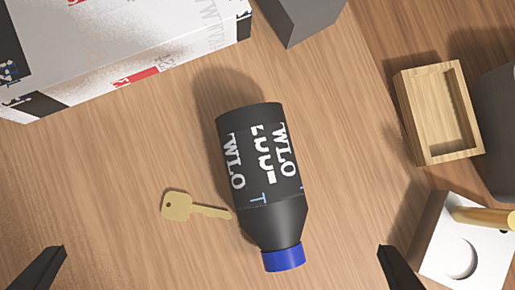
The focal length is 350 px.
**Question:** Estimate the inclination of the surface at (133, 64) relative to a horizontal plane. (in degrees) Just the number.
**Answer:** 90

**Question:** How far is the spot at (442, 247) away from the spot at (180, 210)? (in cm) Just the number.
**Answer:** 19.7

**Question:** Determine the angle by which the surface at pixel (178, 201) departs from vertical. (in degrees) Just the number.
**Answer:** 90

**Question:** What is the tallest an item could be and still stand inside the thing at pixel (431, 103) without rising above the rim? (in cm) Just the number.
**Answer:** 1.1

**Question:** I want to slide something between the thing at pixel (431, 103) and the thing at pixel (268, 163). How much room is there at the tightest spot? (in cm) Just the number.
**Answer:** 9.9

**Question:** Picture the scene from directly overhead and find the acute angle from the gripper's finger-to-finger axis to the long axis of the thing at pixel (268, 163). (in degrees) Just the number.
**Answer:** 76

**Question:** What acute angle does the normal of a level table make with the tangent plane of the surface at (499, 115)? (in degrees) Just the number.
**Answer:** 0

